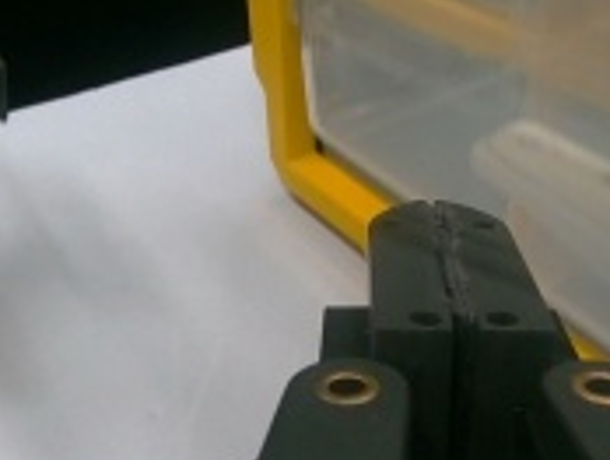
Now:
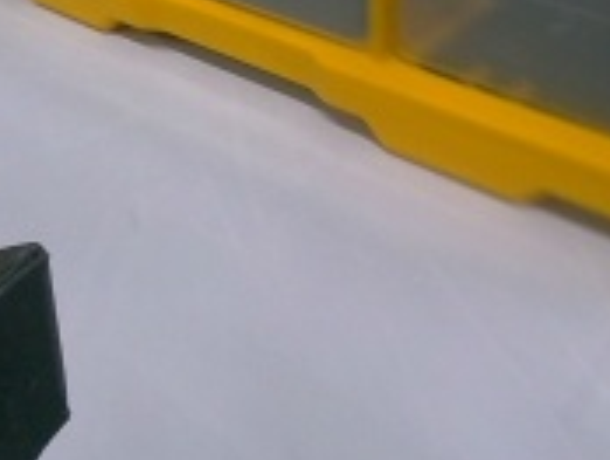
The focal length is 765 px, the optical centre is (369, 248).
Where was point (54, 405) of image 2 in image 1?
on the gripper
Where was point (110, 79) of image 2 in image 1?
hidden
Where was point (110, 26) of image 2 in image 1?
hidden
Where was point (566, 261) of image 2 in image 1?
out of view
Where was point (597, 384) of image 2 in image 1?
out of view
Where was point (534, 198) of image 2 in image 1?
out of view
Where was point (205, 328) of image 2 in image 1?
out of view
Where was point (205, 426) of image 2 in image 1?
out of view
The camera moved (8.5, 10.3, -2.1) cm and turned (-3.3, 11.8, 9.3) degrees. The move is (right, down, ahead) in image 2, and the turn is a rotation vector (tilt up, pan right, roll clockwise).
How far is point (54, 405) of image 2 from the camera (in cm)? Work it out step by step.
Same point in image 1: it moves with the camera, so can't triangulate
Estimated depth ~ 8.7 cm
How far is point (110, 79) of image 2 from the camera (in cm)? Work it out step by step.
Same point in image 1: hidden, so can't triangulate
Estimated depth ~ 28.5 cm
